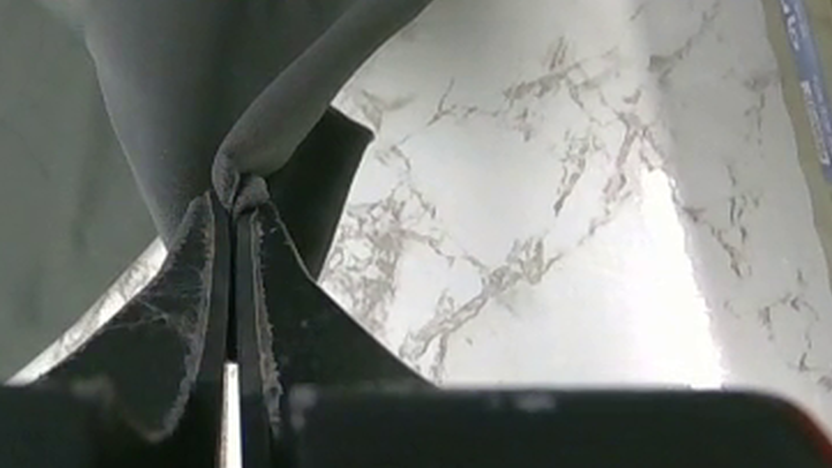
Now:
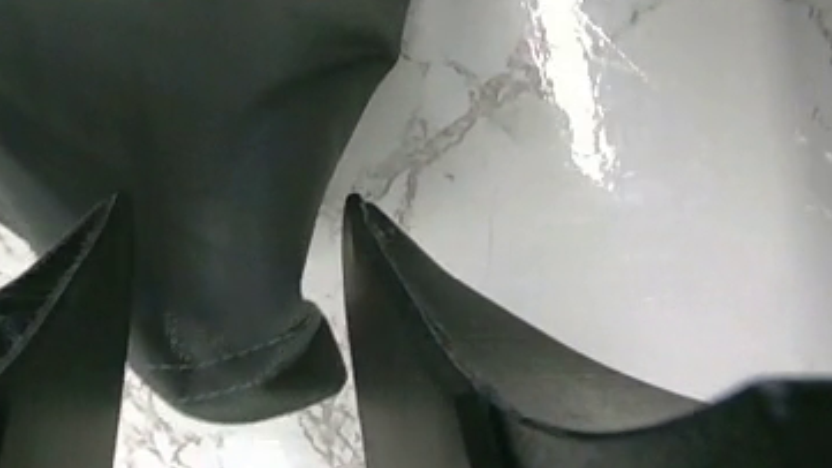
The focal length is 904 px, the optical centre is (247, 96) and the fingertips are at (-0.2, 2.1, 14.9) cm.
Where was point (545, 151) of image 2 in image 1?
[538, 324]
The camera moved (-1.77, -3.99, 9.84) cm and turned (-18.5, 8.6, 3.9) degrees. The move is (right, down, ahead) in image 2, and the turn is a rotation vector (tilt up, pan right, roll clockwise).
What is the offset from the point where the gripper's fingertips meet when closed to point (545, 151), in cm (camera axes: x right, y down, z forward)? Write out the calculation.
Match in image 1: (538, 324)
Lens distortion: small
With the camera's turn undone = (538, 324) rotated by (18.5, -8.6, -3.9) degrees = (392, 10)
Parallax in x = 392 − 545 = -153 px
Pixels from centre = 392 − 247 = 145 px
Depth = (focal length × move right − pixels from centre × move ahead) ÷ parallax = (904 × (-1.77) − 145 × 9.84) ÷ (-153) = (-1600.08 − 1426.8) ÷ (-153) = -3026.88 ÷ (-153) = 19.8 cm
Right of the camera = (x − centre x) × depth ÷ focal length = (545 − 247) × 19.8 ÷ 904 = 6.5 cm
Down from the camera = (y − centre y) × depth ÷ focal length = (151 − 96) × 19.8 ÷ 904 = 1.2 cm
From the fingertips = (right, down, depth) − fingertips = (6.5, 1.2, 19.8) − (-0.2, 2.1, 14.9) = (6.7, -0.9, 4.9) cm
Would the fingertips close on that exact spot? no
